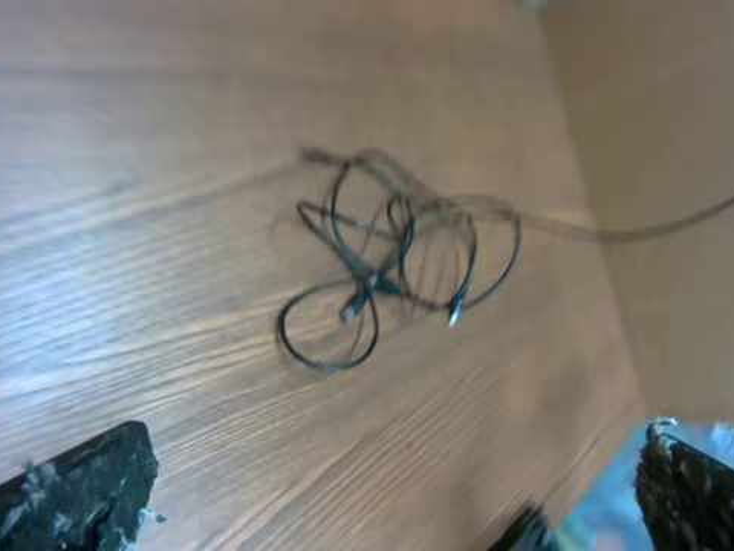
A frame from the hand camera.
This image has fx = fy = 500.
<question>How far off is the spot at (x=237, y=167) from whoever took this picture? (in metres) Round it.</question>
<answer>0.47 m</answer>
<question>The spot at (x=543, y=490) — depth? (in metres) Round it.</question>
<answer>0.67 m</answer>
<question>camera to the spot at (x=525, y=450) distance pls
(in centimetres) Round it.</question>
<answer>66 cm</answer>
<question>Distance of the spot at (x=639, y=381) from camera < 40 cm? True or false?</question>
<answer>false</answer>
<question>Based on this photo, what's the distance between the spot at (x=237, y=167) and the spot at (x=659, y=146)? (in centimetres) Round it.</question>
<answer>69 cm</answer>
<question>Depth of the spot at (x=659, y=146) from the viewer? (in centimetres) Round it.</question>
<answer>78 cm</answer>
